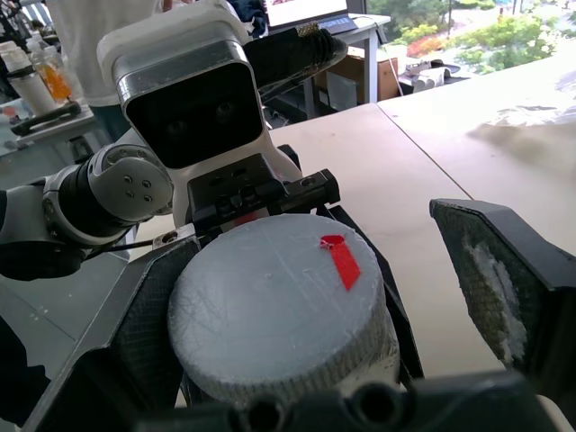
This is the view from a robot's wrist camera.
Estimate how far from the lens the grey ribbed lid at (x=280, y=315) is. (Unit: cm) Return JSON.
=> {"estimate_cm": 7.6}
Point (x=92, y=332) to point (x=59, y=213), how far, in cm? Return JSON.
=> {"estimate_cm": 22.1}
How far off is point (x=92, y=332) from whoever took this picture, in cm? Return JSON.
=> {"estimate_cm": 6.2}
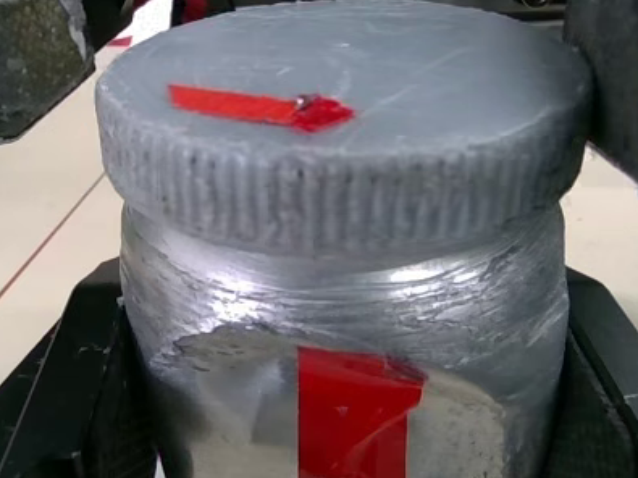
Estimate how far from the lens the silvery-grey jar at (x=346, y=457) is. (Unit: cm) Return JSON.
=> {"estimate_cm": 6.4}
The grey ribbed lid at (x=343, y=133) to the silvery-grey jar at (x=346, y=457), how far, in cm? Return JSON.
=> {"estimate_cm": 3.2}
How far off is point (x=76, y=299) from whoever took this picture, in cm? Return JSON.
=> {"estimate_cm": 7.2}
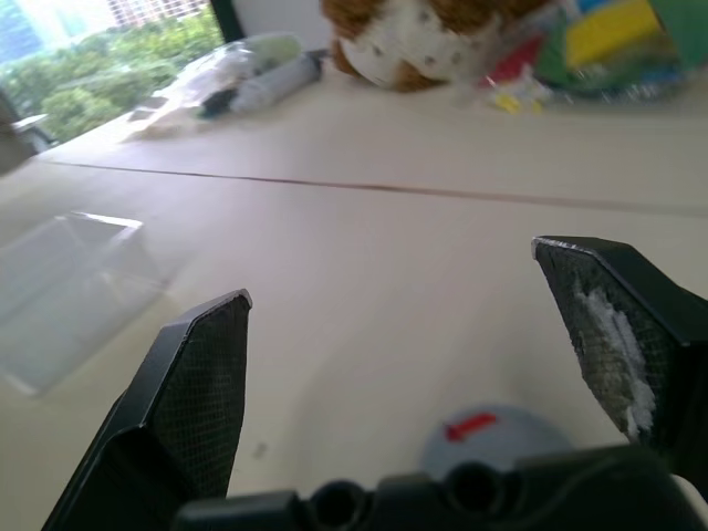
Estimate how far from the lens point (x=407, y=19) is. (Unit: cm) Return JSON.
=> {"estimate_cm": 37.8}
The lid at (x=493, y=439) to point (x=565, y=86), how far, in cm? Return JSON.
=> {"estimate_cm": 28.5}
How far off is the lid at (x=493, y=439) from whoever took this picture, in cm? Return JSON.
=> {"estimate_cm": 12.5}
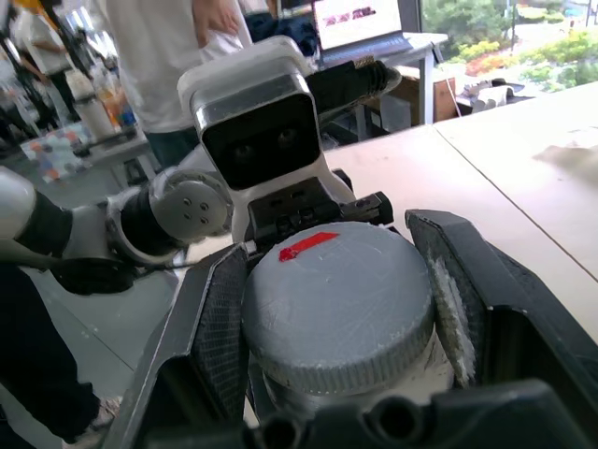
Estimate how far from the lens the lid at (x=340, y=304) is. (Unit: cm) Return JSON.
=> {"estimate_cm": 8.6}
Point (x=471, y=238) to the lid at (x=340, y=304), how far, in cm? Return JSON.
=> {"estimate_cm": 3.2}
How far off is point (x=553, y=272) from whoever took this picture, in cm? Return JSON.
=> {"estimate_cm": 34.0}
